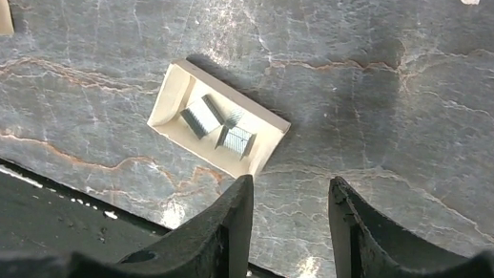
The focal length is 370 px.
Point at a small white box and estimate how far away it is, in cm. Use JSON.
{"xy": [187, 83], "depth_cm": 15.6}
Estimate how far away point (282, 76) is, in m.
0.156
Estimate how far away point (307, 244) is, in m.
0.182
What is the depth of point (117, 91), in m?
0.169
